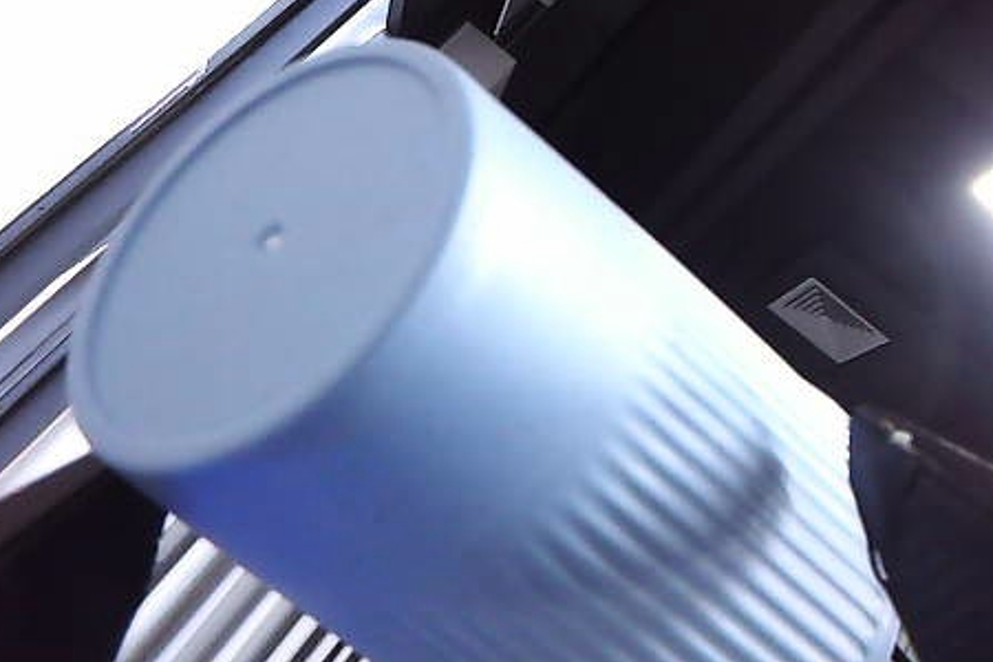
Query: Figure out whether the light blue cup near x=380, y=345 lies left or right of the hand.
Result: left
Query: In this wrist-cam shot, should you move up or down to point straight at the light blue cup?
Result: up
